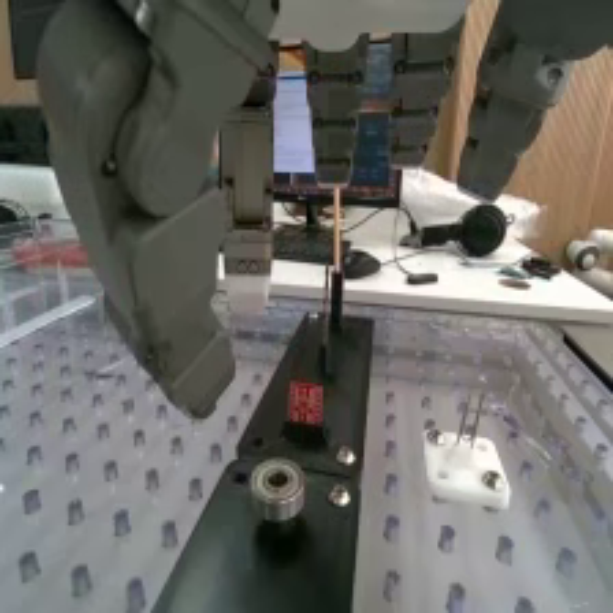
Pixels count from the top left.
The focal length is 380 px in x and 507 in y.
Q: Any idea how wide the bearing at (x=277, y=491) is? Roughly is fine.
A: 2 cm
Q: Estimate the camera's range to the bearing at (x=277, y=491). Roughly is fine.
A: 15 cm
